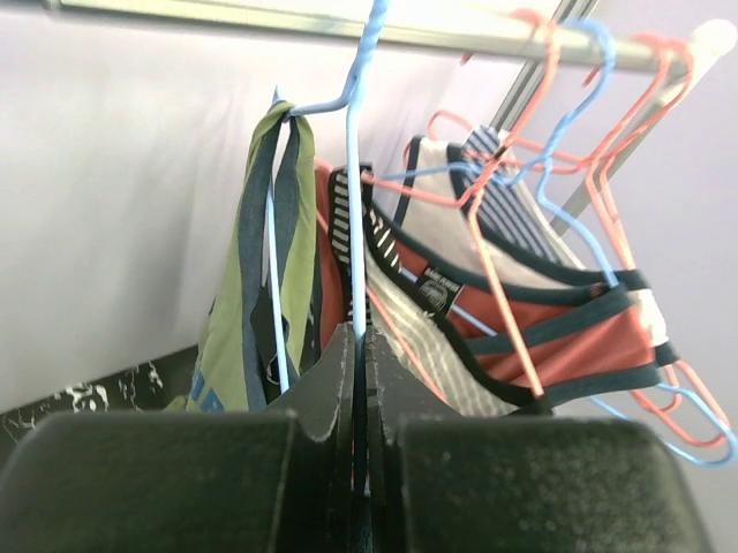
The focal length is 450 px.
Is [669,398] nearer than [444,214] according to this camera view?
No

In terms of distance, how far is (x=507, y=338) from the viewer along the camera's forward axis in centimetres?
35.3

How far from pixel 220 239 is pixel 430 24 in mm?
402

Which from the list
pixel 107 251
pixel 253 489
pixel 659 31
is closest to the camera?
pixel 253 489

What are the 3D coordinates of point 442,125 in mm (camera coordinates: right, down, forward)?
(100, -218, 628)

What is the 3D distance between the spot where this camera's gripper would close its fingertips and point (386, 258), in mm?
219

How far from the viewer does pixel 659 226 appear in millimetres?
601

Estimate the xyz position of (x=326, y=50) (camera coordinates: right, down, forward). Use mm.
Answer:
(-42, -220, 425)

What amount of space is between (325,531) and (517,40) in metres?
0.23

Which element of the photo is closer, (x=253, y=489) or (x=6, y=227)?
(x=253, y=489)

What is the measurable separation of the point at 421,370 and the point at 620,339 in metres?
0.14

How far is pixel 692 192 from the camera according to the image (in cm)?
56.5

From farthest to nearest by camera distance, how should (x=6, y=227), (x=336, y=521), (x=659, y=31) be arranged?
(x=659, y=31) > (x=6, y=227) > (x=336, y=521)

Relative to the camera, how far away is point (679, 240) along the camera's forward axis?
58.8 cm

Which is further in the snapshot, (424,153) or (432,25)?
(424,153)

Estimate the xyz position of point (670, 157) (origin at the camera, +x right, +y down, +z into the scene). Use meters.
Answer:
(0.386, -0.159, 0.573)

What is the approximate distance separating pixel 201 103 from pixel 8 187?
0.526 ft

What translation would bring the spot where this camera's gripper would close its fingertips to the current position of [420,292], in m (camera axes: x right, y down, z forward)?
(0.040, -0.011, 0.197)

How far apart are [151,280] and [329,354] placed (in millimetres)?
459

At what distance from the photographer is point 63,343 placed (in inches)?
19.57

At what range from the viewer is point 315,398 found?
87 millimetres

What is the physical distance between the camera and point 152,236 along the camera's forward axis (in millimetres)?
461

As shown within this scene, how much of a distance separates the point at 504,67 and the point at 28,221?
1.945 ft

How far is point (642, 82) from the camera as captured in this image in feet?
1.89

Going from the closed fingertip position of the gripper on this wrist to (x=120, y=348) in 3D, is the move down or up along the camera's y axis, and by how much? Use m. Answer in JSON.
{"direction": "down", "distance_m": 0.067}

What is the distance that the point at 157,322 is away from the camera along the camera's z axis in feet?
1.87

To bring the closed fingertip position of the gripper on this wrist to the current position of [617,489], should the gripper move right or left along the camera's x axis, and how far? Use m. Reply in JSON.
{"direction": "right", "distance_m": 0.019}
